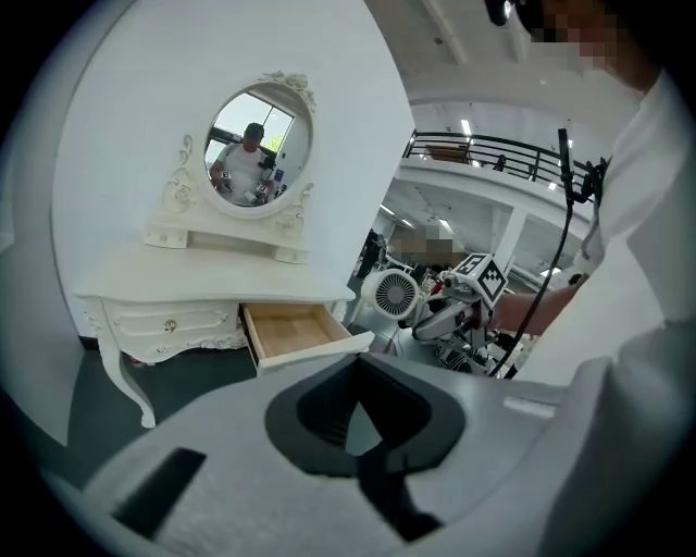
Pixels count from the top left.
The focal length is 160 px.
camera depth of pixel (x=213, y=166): 49 cm.
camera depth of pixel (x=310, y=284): 71 cm.
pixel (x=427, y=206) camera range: 427 cm.
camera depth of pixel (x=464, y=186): 230 cm.
